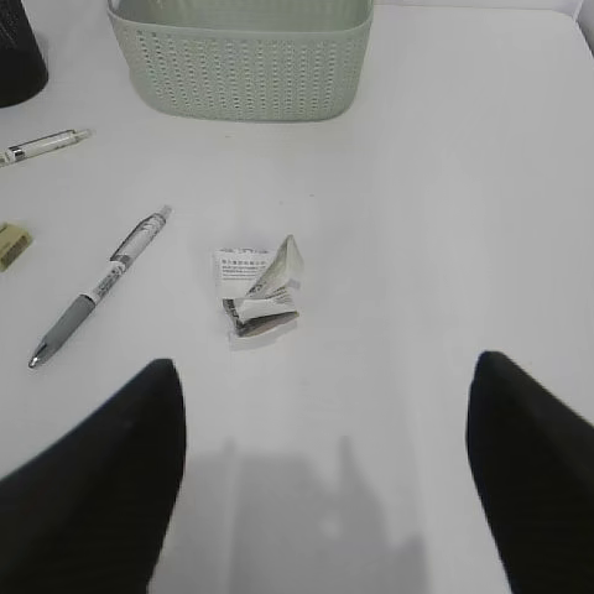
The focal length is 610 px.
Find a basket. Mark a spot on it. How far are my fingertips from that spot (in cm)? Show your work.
Where the fingertips would meet: pixel (330, 401), depth ~ 12.1 cm
Basket: pixel (241, 62), depth ~ 47.0 cm
Forward = object depth - fingertip depth = 47.0 - 12.1 = 34.9 cm
Right of the fingertips ~ -7.2 cm
Down from the fingertips ~ -18.8 cm
Straight-line distance = sqrt(forward**2 + right**2 + down**2) = sqrt(34.9**2 + (-7.2)**2 + (-18.8)**2) = 40.3 cm
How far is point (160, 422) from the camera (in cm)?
10.3
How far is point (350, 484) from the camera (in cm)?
33.7
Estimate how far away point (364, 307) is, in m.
0.41
